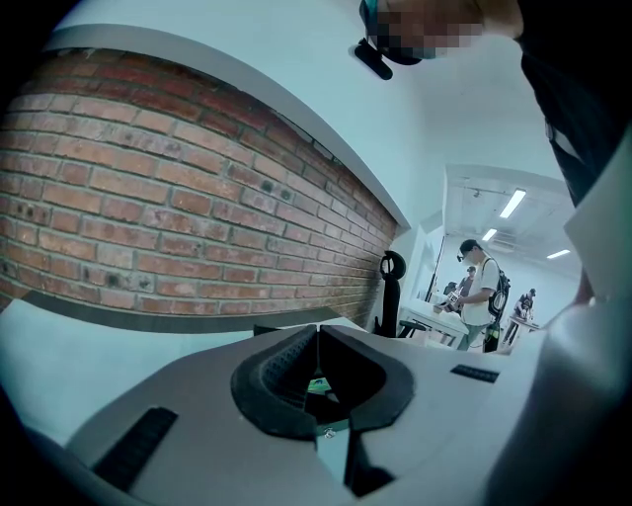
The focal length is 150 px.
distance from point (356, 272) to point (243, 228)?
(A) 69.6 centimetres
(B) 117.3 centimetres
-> (A) 69.6 centimetres
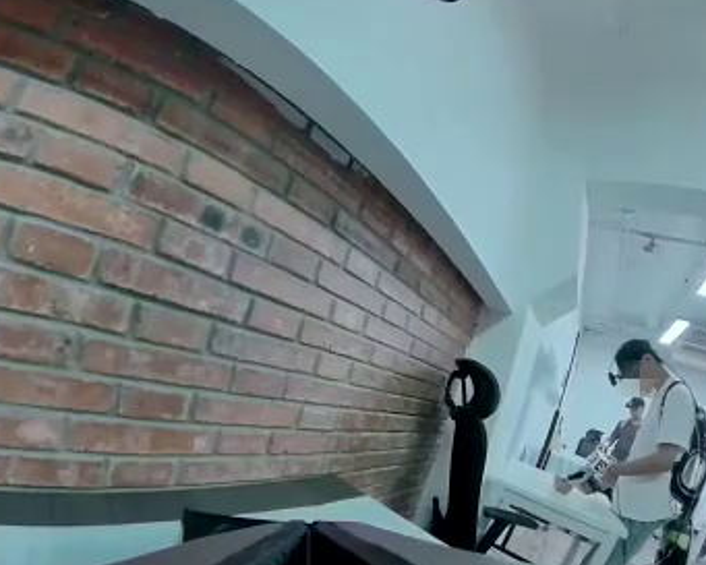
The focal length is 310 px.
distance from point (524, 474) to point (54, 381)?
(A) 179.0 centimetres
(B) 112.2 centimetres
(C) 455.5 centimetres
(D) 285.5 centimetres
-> (A) 179.0 centimetres
